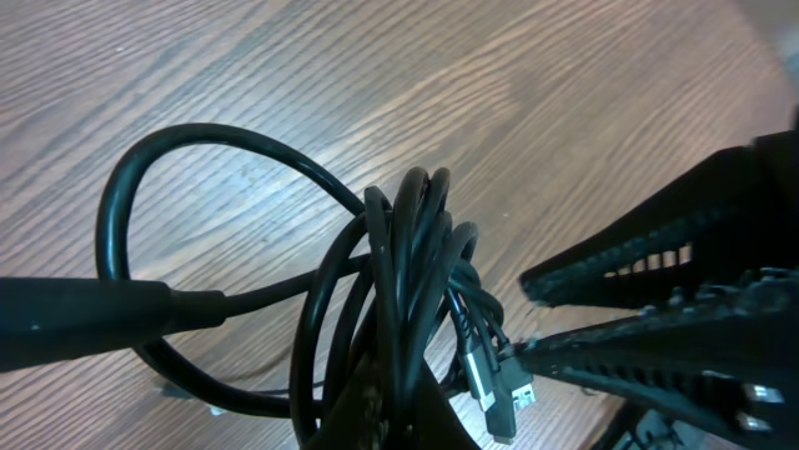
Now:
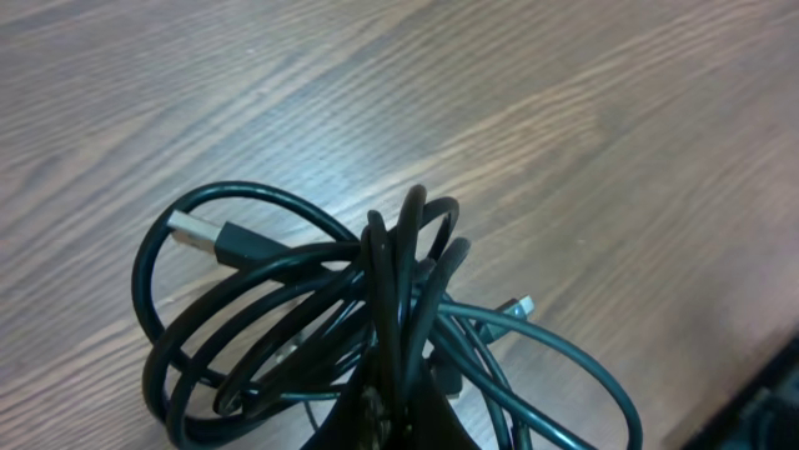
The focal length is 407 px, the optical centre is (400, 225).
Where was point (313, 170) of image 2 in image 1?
[208, 172]
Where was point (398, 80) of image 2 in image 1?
[292, 66]
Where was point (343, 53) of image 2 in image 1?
[228, 42]
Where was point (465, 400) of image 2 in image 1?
hidden
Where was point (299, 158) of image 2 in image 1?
[189, 160]
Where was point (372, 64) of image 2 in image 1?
[261, 52]
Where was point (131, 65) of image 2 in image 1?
out of view
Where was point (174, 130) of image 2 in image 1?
[38, 144]
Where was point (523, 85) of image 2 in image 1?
[429, 60]
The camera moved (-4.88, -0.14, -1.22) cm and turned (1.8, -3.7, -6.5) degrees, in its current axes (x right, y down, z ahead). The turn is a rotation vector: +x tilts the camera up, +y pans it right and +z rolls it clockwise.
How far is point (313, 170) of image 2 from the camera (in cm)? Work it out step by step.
In image 1: (208, 172)
Lens distortion: small
With the camera's turn undone = (208, 172) rotated by (-1.8, 3.7, 6.5) degrees = (246, 167)
Parallax in x = 246 - 313 = -67 px
Pixels from centre = 246 - 400 = -154 px
Depth = (focal length × move right - pixels from centre × move ahead) / parallax = (407 × (-4.88) - (-154) × (-1.22)) / (-67) = (-1986.16 - 187.88) / (-67) = -2174.04 / (-67) = 32.4 cm
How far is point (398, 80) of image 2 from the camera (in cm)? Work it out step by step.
In image 1: (292, 66)
Lens distortion: small
With the camera's turn undone = (292, 66) rotated by (-1.8, 3.7, 6.5) degrees = (338, 73)
Parallax in x = 338 - 398 = -60 px
Pixels from centre = 338 - 400 = -62 px
Depth = (focal length × move right - pixels from centre × move ahead) / parallax = (407 × (-4.88) - (-62) × (-1.22)) / (-60) = (-1986.16 - 75.64) / (-60) = -2061.8 / (-60) = 34.4 cm
